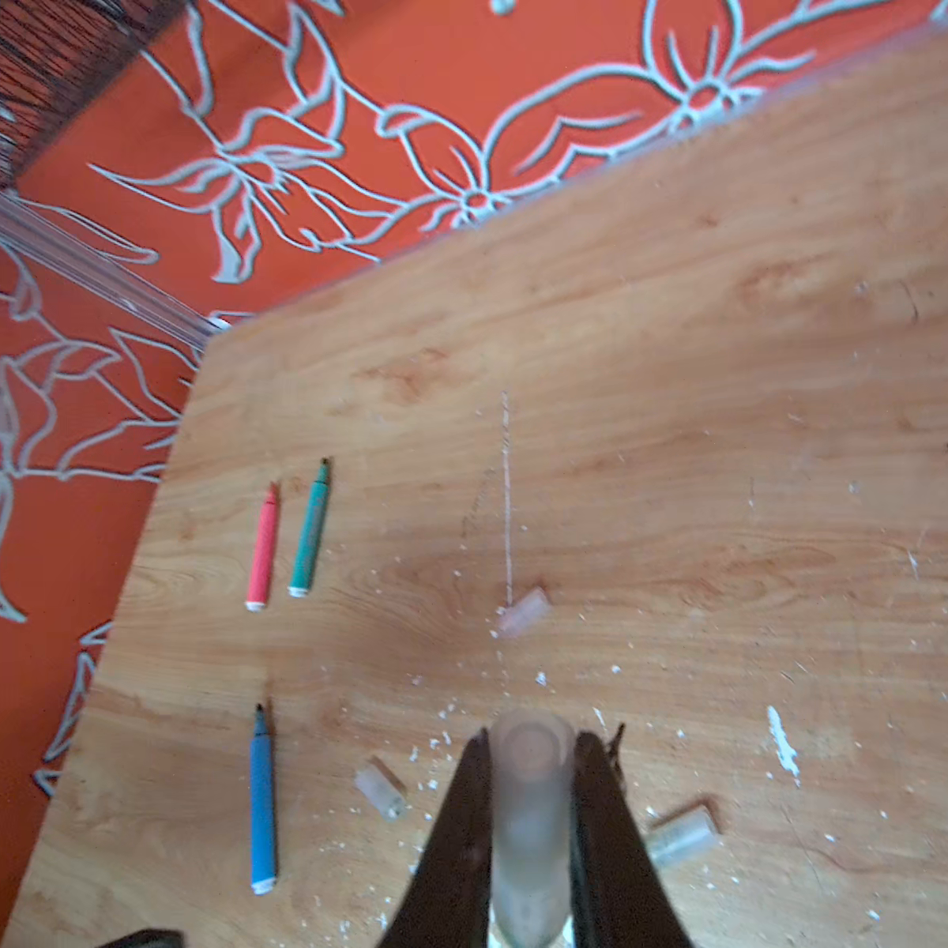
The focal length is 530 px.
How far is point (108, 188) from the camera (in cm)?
59.0
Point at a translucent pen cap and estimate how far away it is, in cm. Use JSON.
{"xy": [529, 788], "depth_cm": 8.3}
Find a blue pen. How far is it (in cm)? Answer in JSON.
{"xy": [261, 800], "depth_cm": 40.3}
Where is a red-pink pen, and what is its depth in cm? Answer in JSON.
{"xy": [263, 546], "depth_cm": 51.7}
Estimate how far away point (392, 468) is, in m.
0.476
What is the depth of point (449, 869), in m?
0.064
